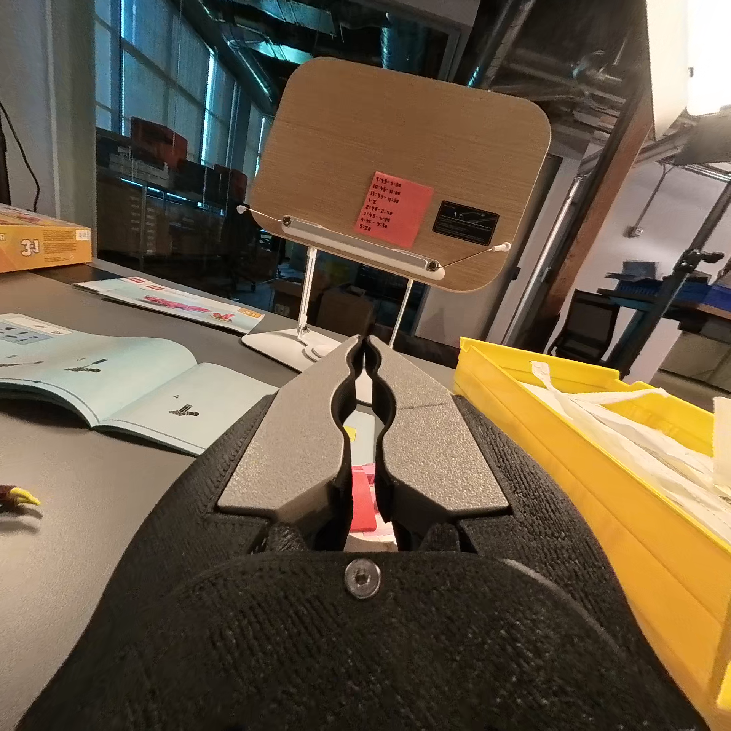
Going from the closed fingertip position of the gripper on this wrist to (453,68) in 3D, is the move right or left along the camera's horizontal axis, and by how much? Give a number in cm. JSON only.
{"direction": "right", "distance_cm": 72.7}

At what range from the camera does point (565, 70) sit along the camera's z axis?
2.562 meters

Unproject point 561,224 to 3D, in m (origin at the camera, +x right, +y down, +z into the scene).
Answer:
(2.408, -1.742, 3.777)

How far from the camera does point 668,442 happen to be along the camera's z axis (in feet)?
0.881

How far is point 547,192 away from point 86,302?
4.408 metres

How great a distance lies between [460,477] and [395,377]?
0.042 metres

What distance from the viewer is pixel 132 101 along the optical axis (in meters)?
3.330

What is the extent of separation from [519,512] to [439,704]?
0.036 meters

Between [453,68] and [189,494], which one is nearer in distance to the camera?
[189,494]

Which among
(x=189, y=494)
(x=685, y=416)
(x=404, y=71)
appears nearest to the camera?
(x=189, y=494)

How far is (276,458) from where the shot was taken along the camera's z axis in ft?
0.248

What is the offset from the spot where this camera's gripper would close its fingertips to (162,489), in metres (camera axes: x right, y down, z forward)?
(-0.119, 0.086, 0.026)

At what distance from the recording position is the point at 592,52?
7.281 feet

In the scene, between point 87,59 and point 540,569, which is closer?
point 540,569

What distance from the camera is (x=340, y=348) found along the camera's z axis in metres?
0.120

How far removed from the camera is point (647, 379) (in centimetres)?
425.1

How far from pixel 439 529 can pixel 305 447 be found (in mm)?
37

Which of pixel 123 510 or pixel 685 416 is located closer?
pixel 123 510

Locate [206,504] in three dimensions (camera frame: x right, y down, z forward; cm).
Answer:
(-3.4, 3.0, 6.5)

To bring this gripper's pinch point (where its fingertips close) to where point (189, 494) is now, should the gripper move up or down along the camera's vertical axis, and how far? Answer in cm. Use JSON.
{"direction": "down", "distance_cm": 4.2}

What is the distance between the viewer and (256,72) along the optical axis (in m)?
4.302

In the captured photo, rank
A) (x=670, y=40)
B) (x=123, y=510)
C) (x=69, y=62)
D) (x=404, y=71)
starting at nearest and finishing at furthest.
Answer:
(x=123, y=510)
(x=670, y=40)
(x=69, y=62)
(x=404, y=71)

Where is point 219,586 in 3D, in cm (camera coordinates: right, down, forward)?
(-2.3, 3.5, 4.9)

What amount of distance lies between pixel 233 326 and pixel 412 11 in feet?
9.549

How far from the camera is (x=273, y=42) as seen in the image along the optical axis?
343.5 cm

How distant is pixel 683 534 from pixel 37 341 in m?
0.459

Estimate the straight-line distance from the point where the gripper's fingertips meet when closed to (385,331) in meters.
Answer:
3.765
